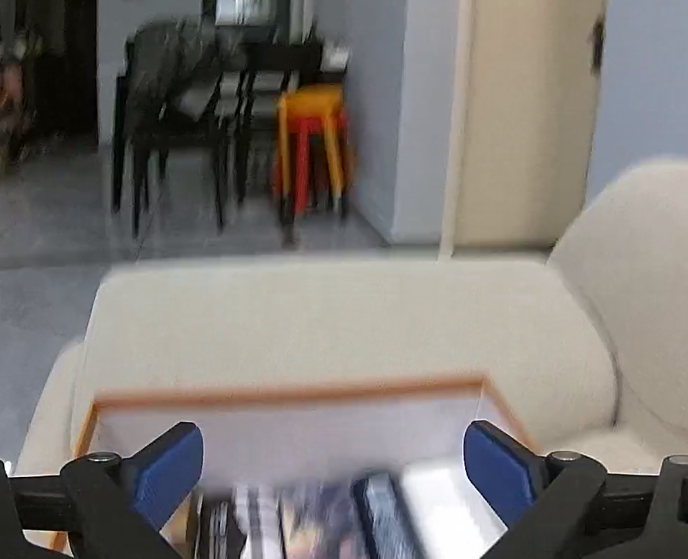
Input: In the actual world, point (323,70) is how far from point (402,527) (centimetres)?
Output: 241.8 centimetres
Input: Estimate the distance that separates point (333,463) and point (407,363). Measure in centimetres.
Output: 15.6 centimetres
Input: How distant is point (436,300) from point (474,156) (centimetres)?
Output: 141.1 centimetres
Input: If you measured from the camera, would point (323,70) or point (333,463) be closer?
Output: point (333,463)
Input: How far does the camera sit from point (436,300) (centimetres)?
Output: 58.4 centimetres
